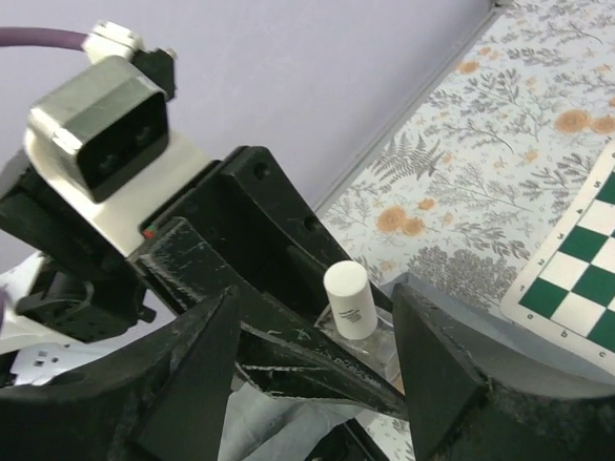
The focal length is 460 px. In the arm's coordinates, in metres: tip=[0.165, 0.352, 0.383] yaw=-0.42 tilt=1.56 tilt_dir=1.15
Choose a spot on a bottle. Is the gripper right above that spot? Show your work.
Bottle: pixel (354, 323)
Where the gripper would land: (348, 322)
Error right in the image ≈ 0.000 m
Error up in the image ≈ 0.003 m
Image right, in the arm's axes = (cos(yaw), sin(yaw)) = (cos(-0.42), sin(-0.42)) = (0.913, -0.408)
Image up, in the arm's axes = (-sin(yaw), cos(yaw)) = (0.408, 0.913)
Move = error right · image right + error up · image up = 0.000 · (0.913, -0.408) + 0.003 · (0.408, 0.913) = (0.001, 0.003) m
New position = tip + move = (0.165, 0.352) + (0.001, 0.003) = (0.166, 0.355) m
Length of the move = √(0.001² + 0.003²) = 0.003 m
Lined up (within 0.02 m)? 0.003 < 0.02, so yes
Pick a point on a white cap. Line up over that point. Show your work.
White cap: pixel (345, 279)
Where the gripper would land: (348, 322)
Error right in the image ≈ 0.007 m
Error up in the image ≈ 0.010 m
Image right, in the arm's axes = (cos(yaw), sin(yaw)) = (cos(-0.42), sin(-0.42)) = (0.913, -0.408)
Image up, in the arm's axes = (-sin(yaw), cos(yaw)) = (0.408, 0.913)
Move = error right · image right + error up · image up = 0.007 · (0.913, -0.408) + 0.010 · (0.408, 0.913) = (0.010, 0.006) m
New position = tip + move = (0.165, 0.352) + (0.010, 0.006) = (0.175, 0.358) m
Length of the move = √(0.010² + 0.006²) = 0.012 m
Lined up to begin with (within 0.02 m)? 0.012 < 0.02, so yes
